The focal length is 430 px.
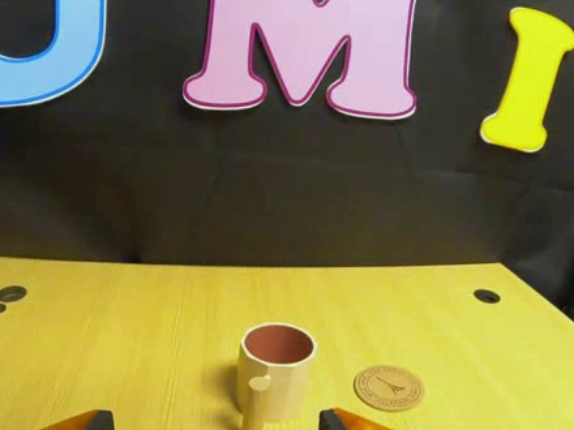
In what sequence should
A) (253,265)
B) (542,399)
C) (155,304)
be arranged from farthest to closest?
(253,265) → (155,304) → (542,399)

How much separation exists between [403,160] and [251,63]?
309mm

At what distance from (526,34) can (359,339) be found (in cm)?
65.5

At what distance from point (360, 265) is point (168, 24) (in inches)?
22.70

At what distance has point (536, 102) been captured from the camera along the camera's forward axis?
0.66 m

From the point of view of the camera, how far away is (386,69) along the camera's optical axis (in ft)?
1.96

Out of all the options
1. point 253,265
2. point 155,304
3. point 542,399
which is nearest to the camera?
point 542,399

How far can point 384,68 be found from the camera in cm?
59.5

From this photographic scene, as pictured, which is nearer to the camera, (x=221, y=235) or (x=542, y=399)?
(x=542, y=399)

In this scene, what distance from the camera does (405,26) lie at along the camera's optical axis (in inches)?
22.29

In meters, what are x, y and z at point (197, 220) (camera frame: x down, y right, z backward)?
(0.011, -0.147, -0.679)

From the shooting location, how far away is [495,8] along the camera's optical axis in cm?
57.5

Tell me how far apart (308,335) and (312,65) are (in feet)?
1.37

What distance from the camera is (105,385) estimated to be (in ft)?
1.37

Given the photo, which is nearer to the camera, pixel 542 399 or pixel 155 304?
pixel 542 399

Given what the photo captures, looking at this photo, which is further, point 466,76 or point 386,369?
point 466,76

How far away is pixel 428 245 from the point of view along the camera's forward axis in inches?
30.82

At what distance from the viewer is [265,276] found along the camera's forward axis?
0.73 m

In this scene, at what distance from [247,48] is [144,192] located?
0.30m

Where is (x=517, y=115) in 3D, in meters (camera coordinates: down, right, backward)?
(-0.207, 0.428, -0.665)

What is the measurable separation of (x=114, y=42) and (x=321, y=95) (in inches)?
12.31

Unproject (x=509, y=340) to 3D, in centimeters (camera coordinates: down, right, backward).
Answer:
(22.0, 36.7, -57.8)

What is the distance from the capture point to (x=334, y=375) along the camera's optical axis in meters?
0.49
